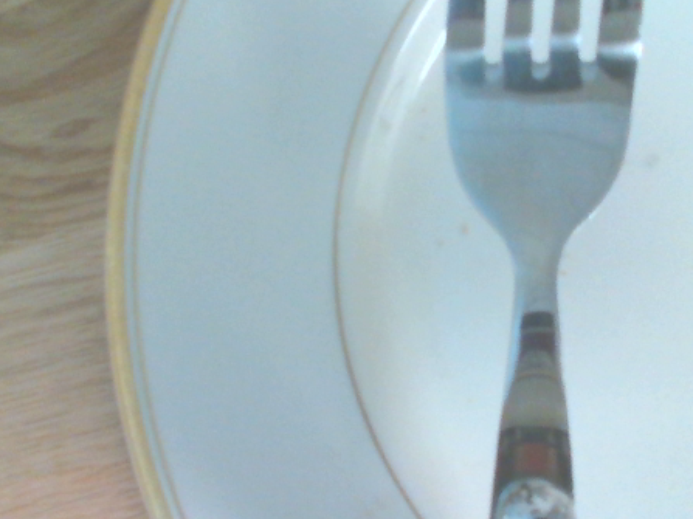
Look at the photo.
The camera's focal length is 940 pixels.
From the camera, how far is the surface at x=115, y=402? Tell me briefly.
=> Looks like 20.6 centimetres.
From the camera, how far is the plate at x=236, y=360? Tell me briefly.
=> Looks like 17.9 centimetres.
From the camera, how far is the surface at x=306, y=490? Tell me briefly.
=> Looks like 17.8 centimetres.
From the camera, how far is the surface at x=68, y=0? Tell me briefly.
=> Looks like 20.8 centimetres.
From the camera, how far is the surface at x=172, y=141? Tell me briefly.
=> Looks like 18.0 centimetres.
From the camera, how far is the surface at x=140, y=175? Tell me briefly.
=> Looks like 18.0 centimetres.
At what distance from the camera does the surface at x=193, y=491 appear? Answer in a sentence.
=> I'd say 17.7 centimetres.
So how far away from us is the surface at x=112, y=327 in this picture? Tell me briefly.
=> 18.1 centimetres, roughly.
